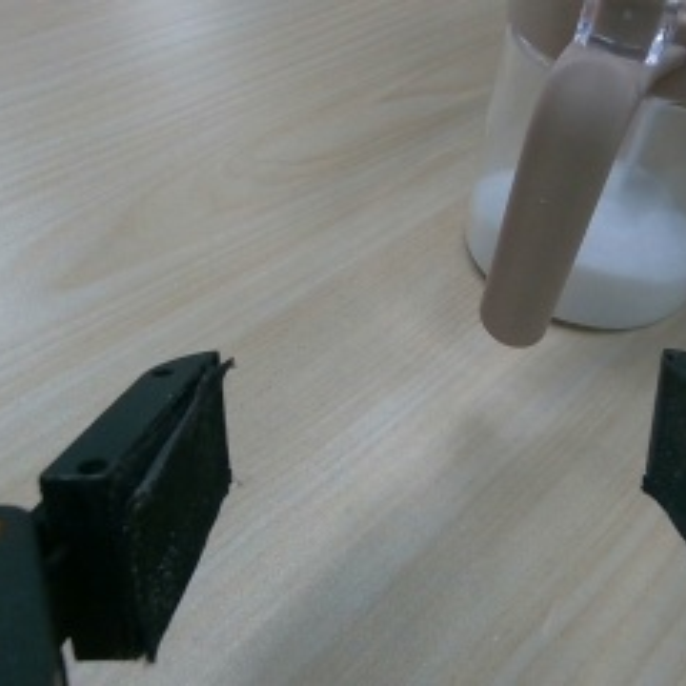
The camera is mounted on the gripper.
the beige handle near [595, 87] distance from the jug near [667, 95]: 2.5 cm
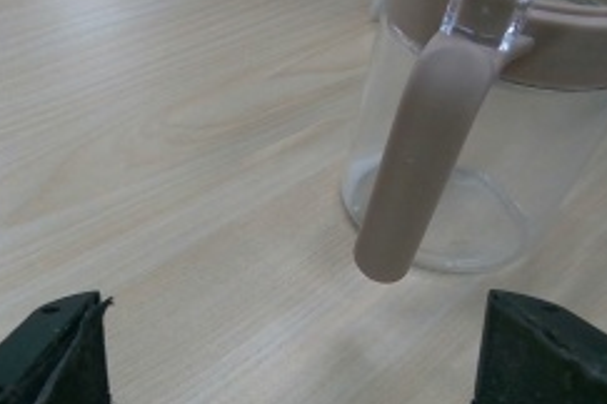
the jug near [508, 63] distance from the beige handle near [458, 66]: 2.2 cm
